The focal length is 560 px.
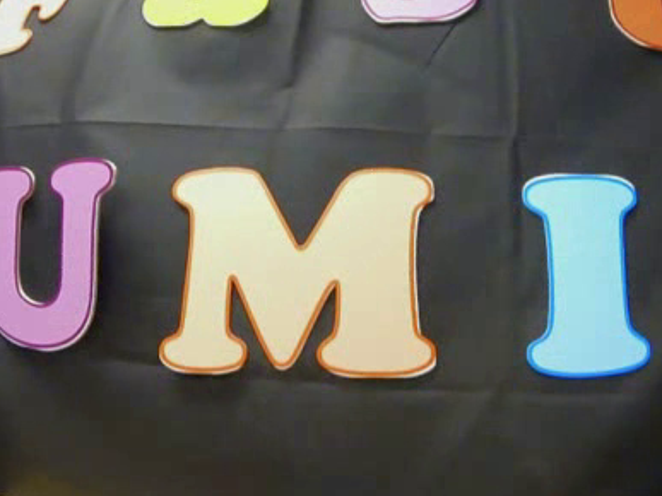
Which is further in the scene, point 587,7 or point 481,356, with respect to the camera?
point 587,7

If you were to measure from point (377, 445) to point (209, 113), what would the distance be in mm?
583

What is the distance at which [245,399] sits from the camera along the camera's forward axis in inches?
27.51

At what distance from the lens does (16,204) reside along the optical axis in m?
0.77

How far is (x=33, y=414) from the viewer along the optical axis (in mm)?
726

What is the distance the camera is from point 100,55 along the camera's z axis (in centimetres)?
82.9

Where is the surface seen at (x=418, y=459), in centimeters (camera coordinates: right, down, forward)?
(11.1, 31.2, 65.9)

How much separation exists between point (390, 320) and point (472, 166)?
0.874 feet

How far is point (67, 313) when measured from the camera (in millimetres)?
726

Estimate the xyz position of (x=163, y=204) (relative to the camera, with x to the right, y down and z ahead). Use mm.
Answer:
(-240, -73, 756)

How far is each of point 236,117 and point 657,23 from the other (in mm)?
723

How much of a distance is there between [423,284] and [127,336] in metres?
0.42

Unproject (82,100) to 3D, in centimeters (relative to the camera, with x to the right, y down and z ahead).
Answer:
(-41.0, -27.9, 80.9)

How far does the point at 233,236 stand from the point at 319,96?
0.873 ft

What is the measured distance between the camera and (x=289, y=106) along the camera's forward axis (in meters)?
0.79

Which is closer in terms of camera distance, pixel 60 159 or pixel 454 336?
pixel 454 336

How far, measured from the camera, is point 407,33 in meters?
0.79

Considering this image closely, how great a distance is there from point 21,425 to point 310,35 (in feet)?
2.73

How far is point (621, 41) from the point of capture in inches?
29.27

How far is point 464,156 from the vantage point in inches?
29.06

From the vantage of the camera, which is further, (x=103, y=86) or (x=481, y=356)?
(x=103, y=86)
